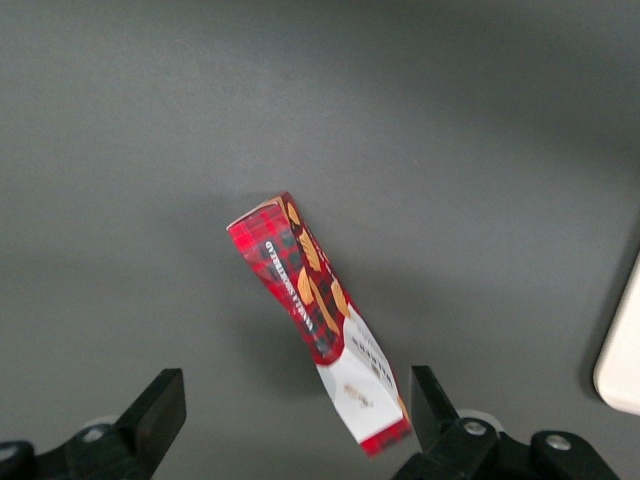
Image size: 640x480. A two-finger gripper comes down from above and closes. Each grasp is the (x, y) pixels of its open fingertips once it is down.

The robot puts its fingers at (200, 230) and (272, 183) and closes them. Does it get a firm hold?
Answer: No

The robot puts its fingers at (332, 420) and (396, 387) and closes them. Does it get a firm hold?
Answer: No

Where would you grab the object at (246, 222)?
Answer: [[283, 354], [359, 308]]

